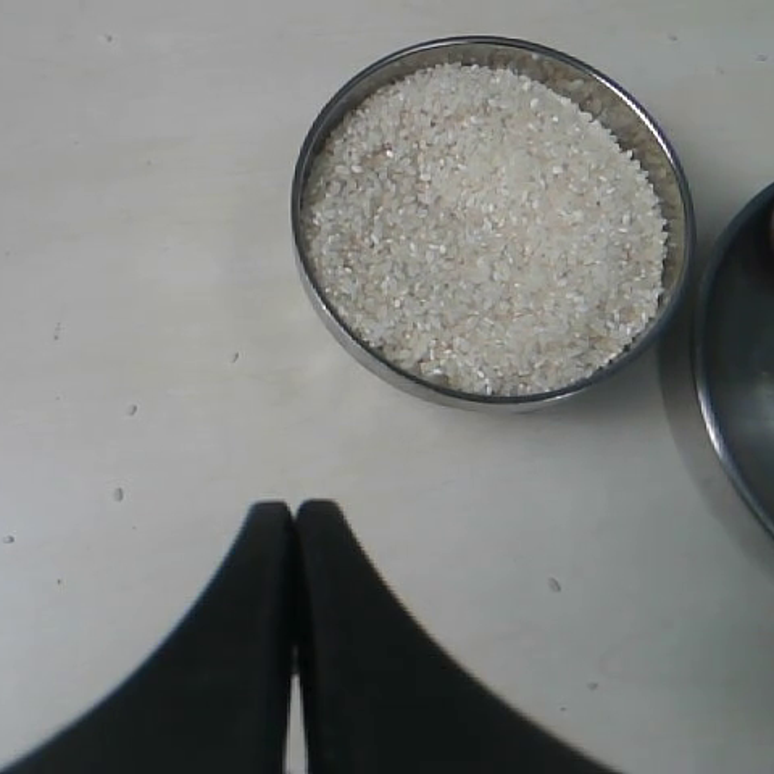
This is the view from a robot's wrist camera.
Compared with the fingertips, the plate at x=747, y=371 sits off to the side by 18.2 centimeters to the right.
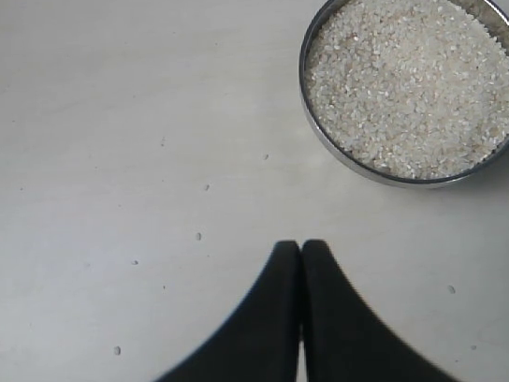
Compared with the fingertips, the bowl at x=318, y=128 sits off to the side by 1.2 centimeters to the right.
